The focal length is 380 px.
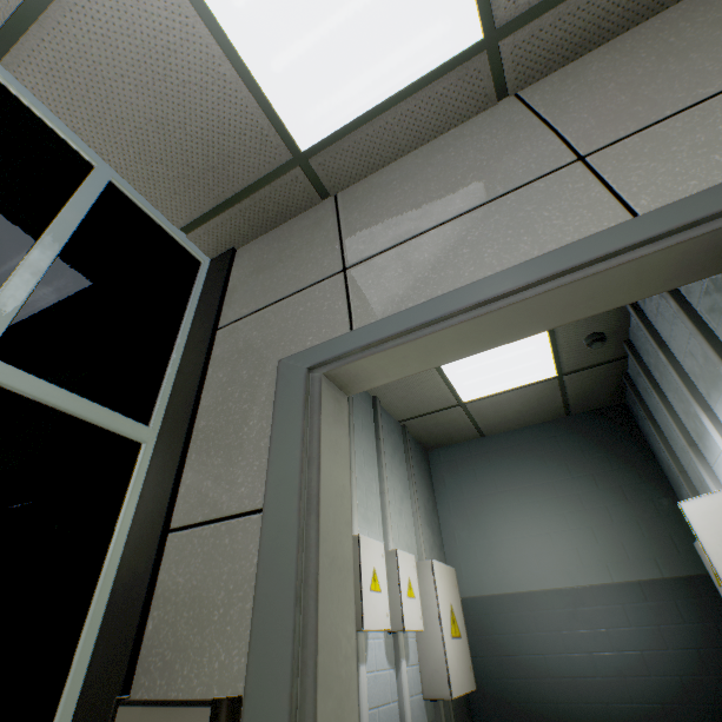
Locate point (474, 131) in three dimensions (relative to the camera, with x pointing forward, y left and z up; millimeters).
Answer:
(1802, -539, 1101)

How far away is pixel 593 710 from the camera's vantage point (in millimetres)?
3222

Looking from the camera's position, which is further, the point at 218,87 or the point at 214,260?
the point at 214,260

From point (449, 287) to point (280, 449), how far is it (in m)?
0.82

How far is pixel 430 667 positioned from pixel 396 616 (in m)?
0.67

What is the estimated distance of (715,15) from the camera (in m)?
1.42

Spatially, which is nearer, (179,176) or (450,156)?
(450,156)

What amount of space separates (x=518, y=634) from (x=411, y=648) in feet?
4.74

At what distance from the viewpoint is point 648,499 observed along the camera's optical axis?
12.3ft

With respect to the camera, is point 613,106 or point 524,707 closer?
point 613,106

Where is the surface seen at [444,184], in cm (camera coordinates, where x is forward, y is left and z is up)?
(169, -37, 80)

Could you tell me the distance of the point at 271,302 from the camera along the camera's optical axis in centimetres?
188

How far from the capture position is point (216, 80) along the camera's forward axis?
1682 millimetres

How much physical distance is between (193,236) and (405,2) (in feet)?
5.25

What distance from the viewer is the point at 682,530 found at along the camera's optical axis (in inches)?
139

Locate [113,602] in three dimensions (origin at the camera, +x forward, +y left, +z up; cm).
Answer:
(131, 86, -84)

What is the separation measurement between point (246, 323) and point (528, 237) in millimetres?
1313

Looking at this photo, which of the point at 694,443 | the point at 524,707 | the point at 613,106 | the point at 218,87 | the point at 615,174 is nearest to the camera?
the point at 615,174

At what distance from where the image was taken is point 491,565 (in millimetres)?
4096

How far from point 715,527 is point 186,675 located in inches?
95.0

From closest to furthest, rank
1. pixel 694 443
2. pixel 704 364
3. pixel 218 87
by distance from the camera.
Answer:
pixel 218 87 → pixel 704 364 → pixel 694 443

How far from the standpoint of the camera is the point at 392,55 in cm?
165

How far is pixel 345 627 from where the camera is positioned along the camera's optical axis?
3.48 ft
